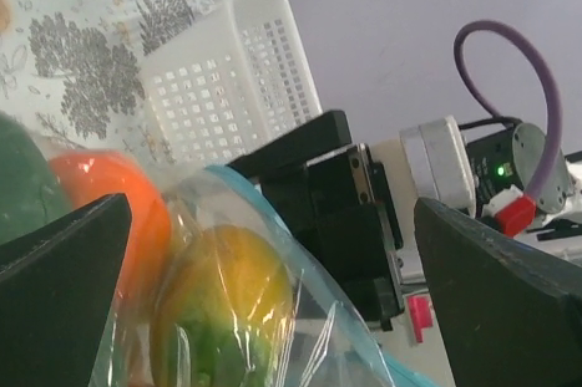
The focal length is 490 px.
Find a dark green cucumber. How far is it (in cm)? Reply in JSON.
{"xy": [0, 192], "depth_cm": 16.4}
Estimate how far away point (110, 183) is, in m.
0.197
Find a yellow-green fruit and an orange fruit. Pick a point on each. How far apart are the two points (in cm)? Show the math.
Yellow-green fruit: pixel (222, 322), depth ≈ 17.7 cm
Orange fruit: pixel (91, 176), depth ≈ 19.3 cm
Difference in the image plane ≈ 7.5 cm
Depth difference = 19.3 - 17.7 = 1.6 cm
Total distance = √(difference in the image plane² + depth difference²) = √(7.5² + 1.6²) = 7.7 cm
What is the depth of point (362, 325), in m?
0.228
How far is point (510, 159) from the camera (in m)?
0.270
